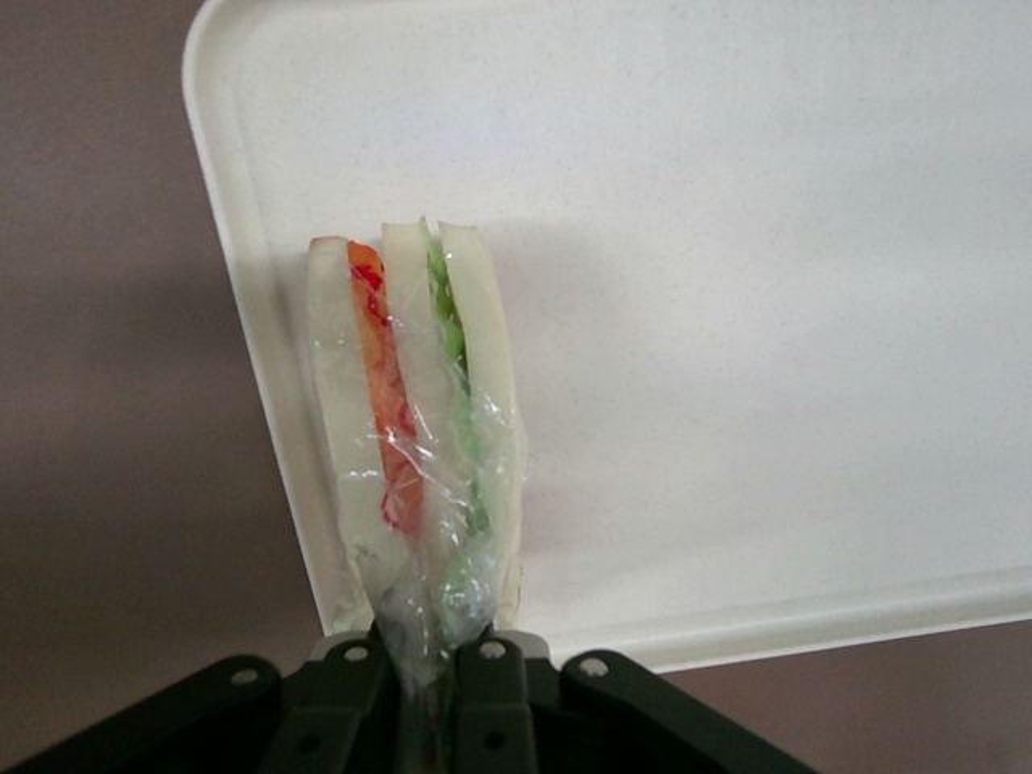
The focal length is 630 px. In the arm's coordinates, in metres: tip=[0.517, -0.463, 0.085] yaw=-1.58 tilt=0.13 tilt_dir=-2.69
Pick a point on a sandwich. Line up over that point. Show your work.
Sandwich: pixel (416, 437)
Where the gripper would land: (475, 468)
Offset right in the image ~ -0.011 m
Offset up in the image ~ 0.048 m
Image right, in the arm's axes = (cos(yaw), sin(yaw)) = (cos(-1.58), sin(-1.58)) = (-0.009, -1.000)
Image up, in the arm's axes = (-sin(yaw), cos(yaw)) = (1.000, -0.009)
Move = offset right * image right + offset up * image up = -0.011 * (-0.009, -1.000) + 0.048 * (1.000, -0.009) = (0.048, 0.011) m
Goal = tip + move = (0.517, -0.463) + (0.048, 0.011) = (0.565, -0.452) m
Length of the move = sqrt(0.048**2 + 0.011**2) = 0.049 m
Lined up before moving (within 0.02 m)? 0.049 >= 0.02, so no
